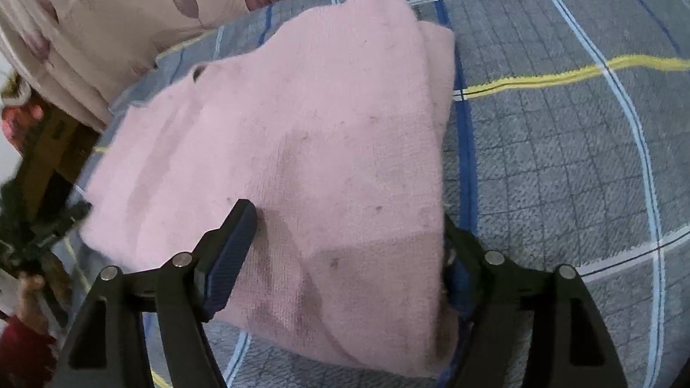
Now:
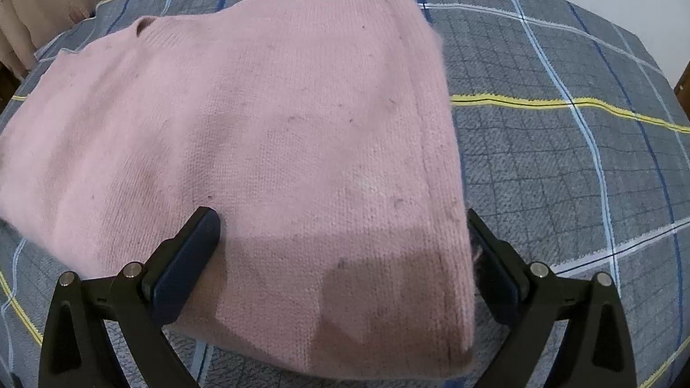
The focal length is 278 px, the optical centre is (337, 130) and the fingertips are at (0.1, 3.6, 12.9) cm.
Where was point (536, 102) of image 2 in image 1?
[563, 75]
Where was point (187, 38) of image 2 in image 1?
[229, 80]
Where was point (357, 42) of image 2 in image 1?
[355, 59]
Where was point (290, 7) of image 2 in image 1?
[304, 36]
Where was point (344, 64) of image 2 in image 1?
[344, 83]
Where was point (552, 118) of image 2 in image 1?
[582, 90]
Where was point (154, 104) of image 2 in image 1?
[206, 146]
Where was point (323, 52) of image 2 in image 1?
[327, 77]
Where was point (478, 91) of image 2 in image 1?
[495, 77]
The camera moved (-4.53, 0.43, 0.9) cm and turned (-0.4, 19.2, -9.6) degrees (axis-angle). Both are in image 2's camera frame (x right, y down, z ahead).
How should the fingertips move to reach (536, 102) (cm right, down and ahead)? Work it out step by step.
Match in image 1: (563, 75)
Lens distortion: large, but it has little effect on this depth
Without the rotation = (563, 75) rotated by (0.4, -19.2, 9.6) degrees = (443, 108)
Shift in x = 443 - 536 = -93 px
Pixels from centre = 443 - 337 = 106 px
Depth = (focal length · move right - pixels from centre · move ahead) / shift = (278 · (-4.53) - 106 · 0.9) / (-93) = (-1259.34 - 95.4) / (-93) = -1354.74 / (-93) = 14.6 cm
Right of the camera ≈ 13.0 cm
Down from the camera ≈ -1.8 cm
From the fingertips = (right, down, depth) - fingertips = (13.0, -1.8, 14.6) - (0.1, 3.6, 12.9) = (12.9, -5.4, 1.7) cm
Would closing now pinch that exact spot? no
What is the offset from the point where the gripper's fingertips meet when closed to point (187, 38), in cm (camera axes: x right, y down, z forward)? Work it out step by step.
Match in image 1: (229, 80)
Lens distortion: too large to triangulate
Depth ≈ 17.7 cm
Right of the camera ≈ -11.2 cm
Down from the camera ≈ -6.9 cm
From the fingertips = (right, down, depth) - fingertips = (-11.2, -6.9, 17.7) - (0.1, 3.6, 12.9) = (-11.3, -10.5, 4.8) cm
Would closing now pinch that exact spot? no
